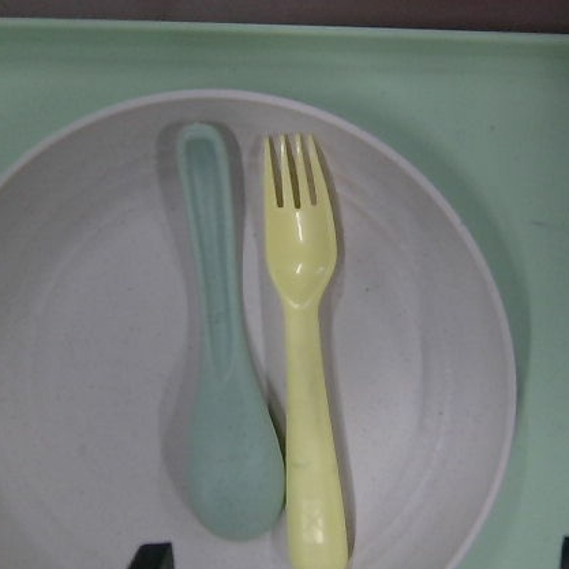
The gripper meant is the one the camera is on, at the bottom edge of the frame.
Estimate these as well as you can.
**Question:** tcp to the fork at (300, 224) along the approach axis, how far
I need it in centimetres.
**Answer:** I'd say 6.5 centimeters.

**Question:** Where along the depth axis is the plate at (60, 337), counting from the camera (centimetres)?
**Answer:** The depth is 23.1 centimeters.

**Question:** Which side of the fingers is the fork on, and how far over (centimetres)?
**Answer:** My estimate is 1.8 centimeters left.

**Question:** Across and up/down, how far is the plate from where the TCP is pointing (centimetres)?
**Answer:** It needs 10.6 centimeters left and 4.7 centimeters up.

